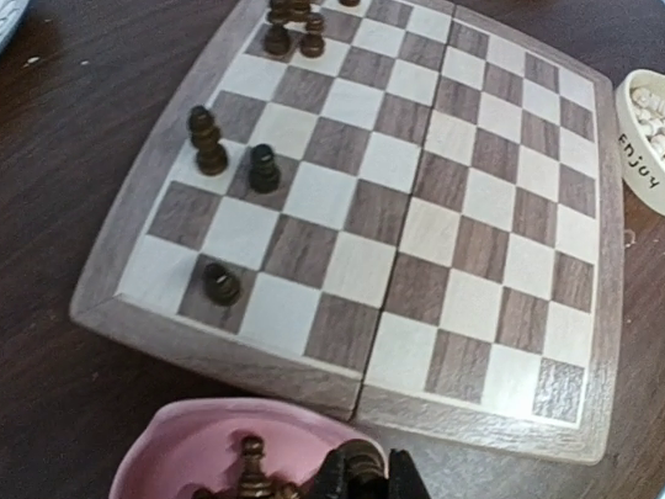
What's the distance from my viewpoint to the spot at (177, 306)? 17.8 centimeters
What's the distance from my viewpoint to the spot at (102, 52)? 25.2 centimeters
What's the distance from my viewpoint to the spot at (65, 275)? 20.0 centimeters
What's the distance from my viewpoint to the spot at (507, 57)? 25.3 centimeters
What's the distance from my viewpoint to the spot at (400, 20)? 25.2 centimeters
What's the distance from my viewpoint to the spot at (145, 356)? 19.2 centimeters
